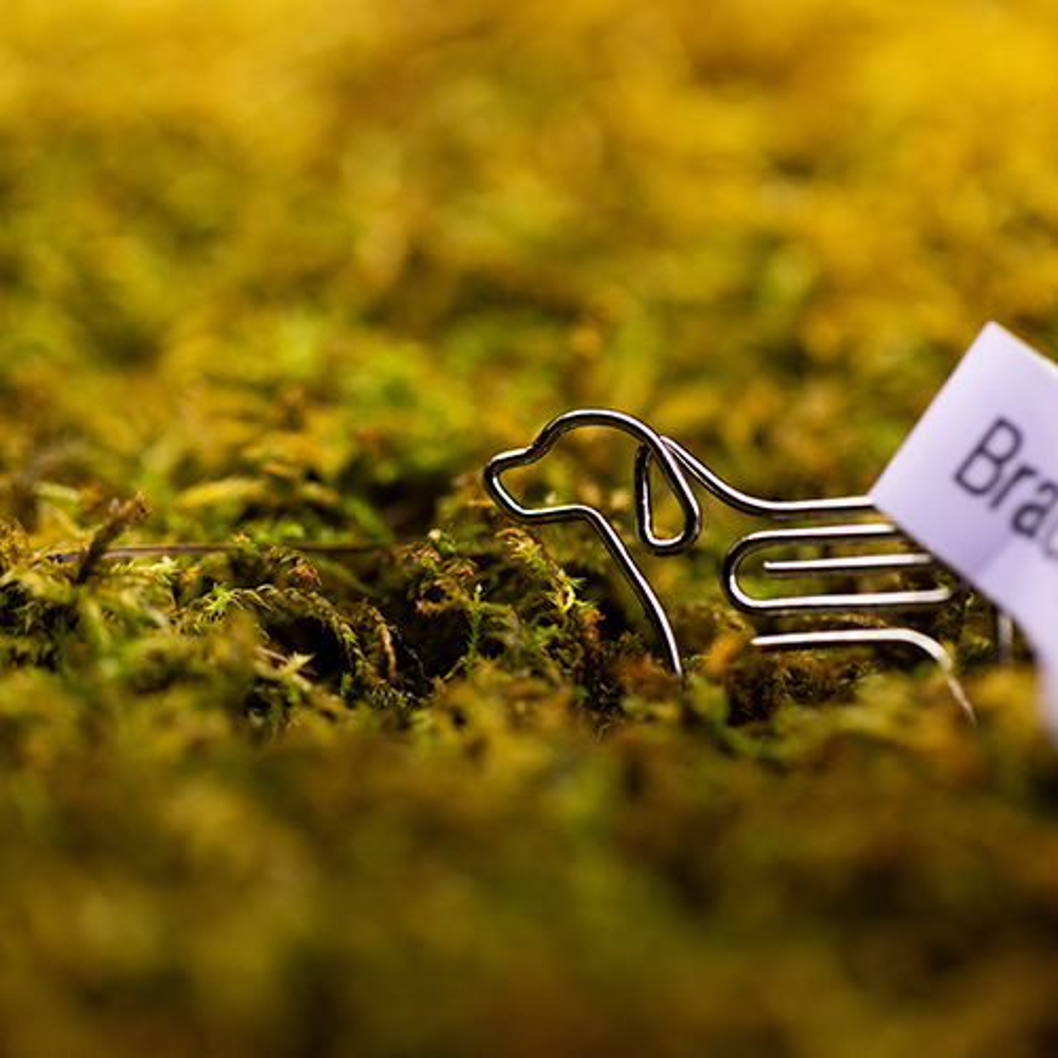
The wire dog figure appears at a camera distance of 87 mm.
